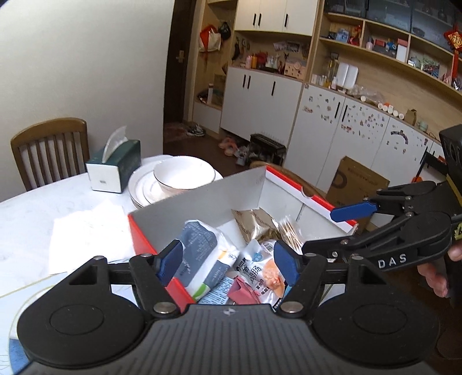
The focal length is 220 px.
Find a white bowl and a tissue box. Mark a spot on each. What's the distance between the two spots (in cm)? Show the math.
White bowl: pixel (177, 175), depth ≈ 42.0 cm
Tissue box: pixel (111, 176), depth ≈ 42.0 cm
Difference in the image plane ≈ 15.2 cm
Depth difference = 42.0 − 42.0 = 0.0 cm
Distance = √(difference in the image plane² + depth difference²) = √(15.2² + 0.0²) = 15.2 cm
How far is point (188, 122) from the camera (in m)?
3.028
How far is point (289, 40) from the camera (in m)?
1.851
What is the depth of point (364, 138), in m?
1.430
